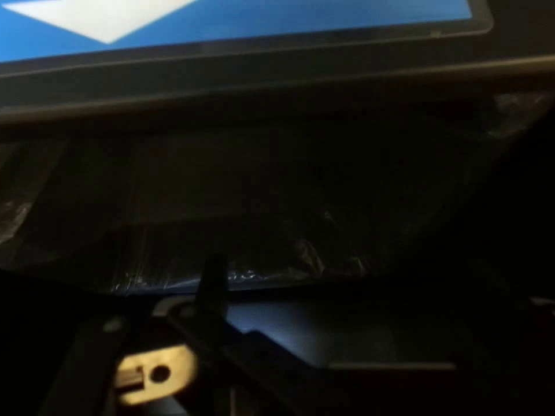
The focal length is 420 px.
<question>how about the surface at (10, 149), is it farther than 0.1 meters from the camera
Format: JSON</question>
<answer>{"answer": true}</answer>
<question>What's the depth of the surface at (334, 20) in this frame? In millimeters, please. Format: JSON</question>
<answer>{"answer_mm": 162}</answer>
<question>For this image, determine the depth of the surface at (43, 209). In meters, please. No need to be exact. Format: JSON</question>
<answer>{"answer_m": 0.36}</answer>
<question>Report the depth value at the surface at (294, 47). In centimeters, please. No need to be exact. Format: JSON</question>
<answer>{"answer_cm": 16}</answer>
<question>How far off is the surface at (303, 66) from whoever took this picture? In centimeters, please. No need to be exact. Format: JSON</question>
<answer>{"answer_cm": 16}</answer>
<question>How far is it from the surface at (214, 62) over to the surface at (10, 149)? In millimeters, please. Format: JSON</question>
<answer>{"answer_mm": 219}</answer>
